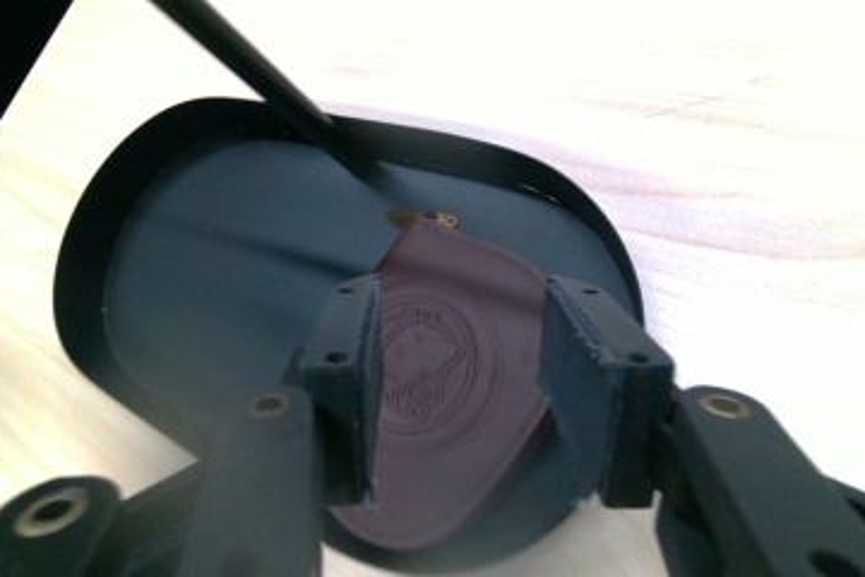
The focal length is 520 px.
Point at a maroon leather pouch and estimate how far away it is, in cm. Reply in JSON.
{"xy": [450, 361], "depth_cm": 17.6}
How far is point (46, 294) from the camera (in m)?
0.323
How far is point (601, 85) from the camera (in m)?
0.218
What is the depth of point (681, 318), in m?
0.178
